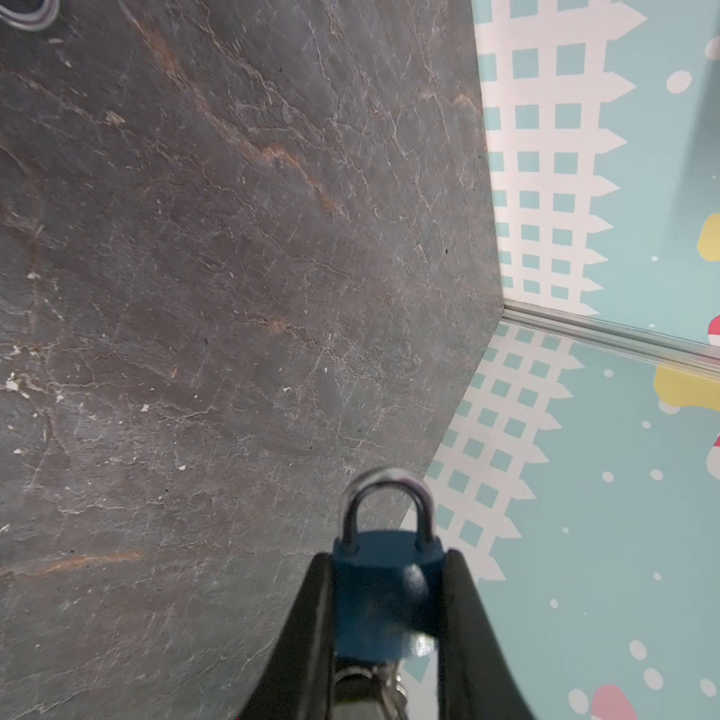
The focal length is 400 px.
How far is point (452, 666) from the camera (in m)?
0.066
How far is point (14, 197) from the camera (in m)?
0.171
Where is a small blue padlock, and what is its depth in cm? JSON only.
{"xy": [387, 563], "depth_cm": 8.5}
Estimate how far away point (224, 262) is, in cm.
25.9
